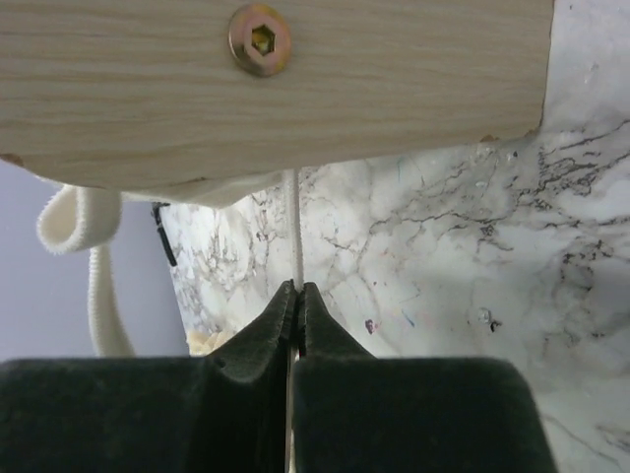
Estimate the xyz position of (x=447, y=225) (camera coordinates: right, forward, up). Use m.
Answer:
(0.055, 0.165, 0.006)

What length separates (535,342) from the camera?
0.142 meters

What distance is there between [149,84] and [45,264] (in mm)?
820

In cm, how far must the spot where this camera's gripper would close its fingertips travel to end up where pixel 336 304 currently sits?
11.3

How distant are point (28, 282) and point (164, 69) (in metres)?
0.825

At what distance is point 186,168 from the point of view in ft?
0.227

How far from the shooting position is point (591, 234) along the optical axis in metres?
0.118

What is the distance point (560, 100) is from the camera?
0.117 m

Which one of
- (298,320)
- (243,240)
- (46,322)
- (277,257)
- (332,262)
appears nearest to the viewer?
(298,320)

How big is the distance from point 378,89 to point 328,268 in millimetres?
179

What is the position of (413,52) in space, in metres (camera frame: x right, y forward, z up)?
(0.022, 0.089, 0.043)

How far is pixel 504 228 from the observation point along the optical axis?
5.63 inches

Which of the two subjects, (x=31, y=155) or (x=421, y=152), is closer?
(x=31, y=155)

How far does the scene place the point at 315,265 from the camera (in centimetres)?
27.1

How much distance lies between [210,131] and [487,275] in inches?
4.94

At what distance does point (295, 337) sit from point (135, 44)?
2.76 inches

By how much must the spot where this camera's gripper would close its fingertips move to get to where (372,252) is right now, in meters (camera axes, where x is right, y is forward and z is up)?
(0.036, 0.064, 0.012)

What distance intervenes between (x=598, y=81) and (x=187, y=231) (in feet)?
1.787

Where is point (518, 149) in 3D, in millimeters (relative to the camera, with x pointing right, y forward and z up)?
(69, 132, 31)

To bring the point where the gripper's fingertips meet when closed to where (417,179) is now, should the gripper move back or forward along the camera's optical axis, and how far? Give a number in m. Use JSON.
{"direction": "forward", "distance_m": 0.025}

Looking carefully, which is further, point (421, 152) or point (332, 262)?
point (332, 262)

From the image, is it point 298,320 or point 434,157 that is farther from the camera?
point 434,157

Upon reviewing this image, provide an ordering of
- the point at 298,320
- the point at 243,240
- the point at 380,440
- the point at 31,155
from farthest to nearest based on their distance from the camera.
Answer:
the point at 243,240
the point at 298,320
the point at 31,155
the point at 380,440

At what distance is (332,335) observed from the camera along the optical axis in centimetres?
9.0

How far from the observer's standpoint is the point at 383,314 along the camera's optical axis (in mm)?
217

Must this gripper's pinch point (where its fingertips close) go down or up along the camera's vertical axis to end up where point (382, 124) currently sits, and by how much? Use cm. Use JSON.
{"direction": "up", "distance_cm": 4.6}

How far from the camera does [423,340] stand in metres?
0.193
